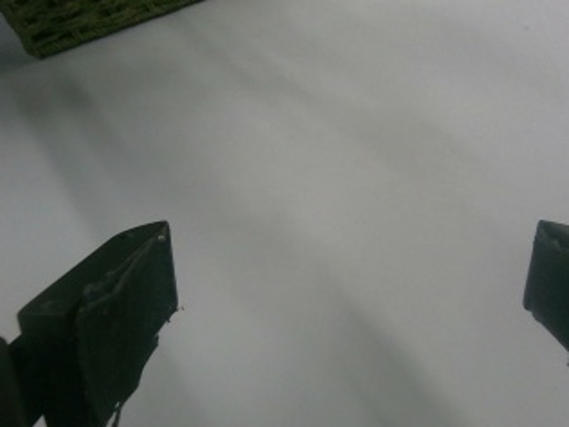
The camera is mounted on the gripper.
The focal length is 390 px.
<question>At what distance from the camera does the spot at pixel (335, 372) appear? Answer in a sentence.</question>
<answer>The depth of the spot at pixel (335, 372) is 15.4 centimetres.</answer>
<question>At what distance from the camera does the spot at pixel (319, 354) appear? Answer in a sentence.</question>
<answer>The depth of the spot at pixel (319, 354) is 15.8 centimetres.</answer>
<question>At what distance from the camera does the spot at pixel (328, 245) appear? Answer in a sentence.</question>
<answer>The depth of the spot at pixel (328, 245) is 18.5 centimetres.</answer>
<question>At what distance from the camera does the spot at pixel (370, 80) appear? Answer in a sentence.</question>
<answer>The depth of the spot at pixel (370, 80) is 24.6 centimetres.</answer>
